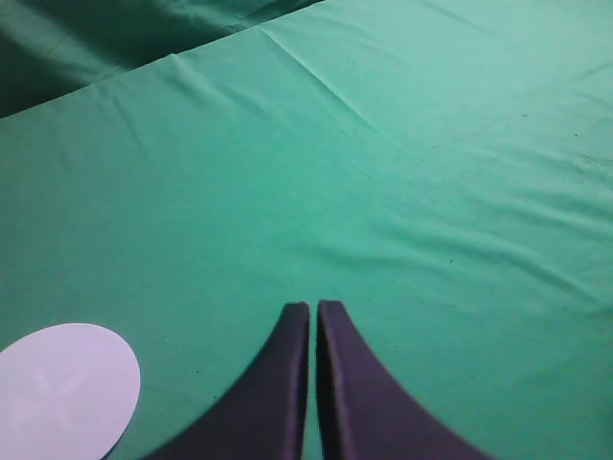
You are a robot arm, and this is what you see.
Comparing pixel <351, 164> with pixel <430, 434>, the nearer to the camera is pixel <430, 434>.
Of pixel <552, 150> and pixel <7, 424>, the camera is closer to pixel <7, 424>.
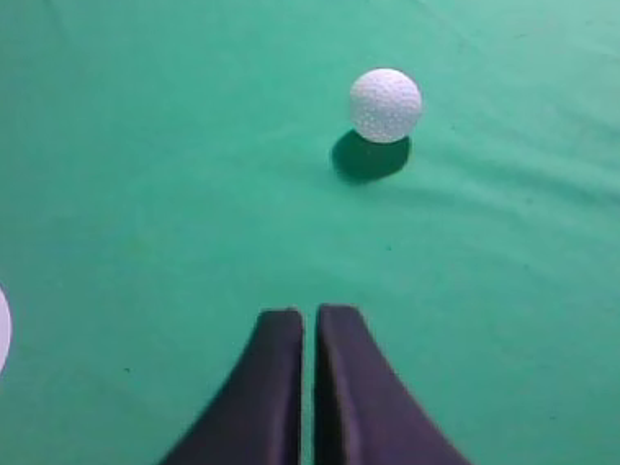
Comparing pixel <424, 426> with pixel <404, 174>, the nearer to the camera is pixel <424, 426>.
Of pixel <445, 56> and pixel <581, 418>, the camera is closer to pixel <581, 418>.
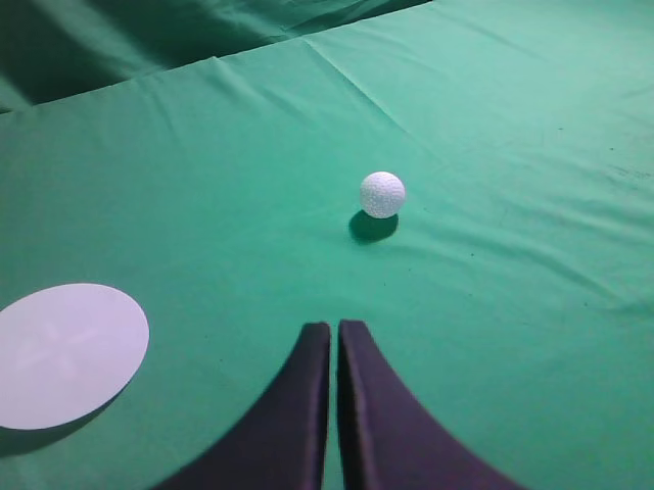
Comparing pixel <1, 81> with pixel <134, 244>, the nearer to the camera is pixel <134, 244>.
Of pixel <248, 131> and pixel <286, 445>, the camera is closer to pixel <286, 445>.
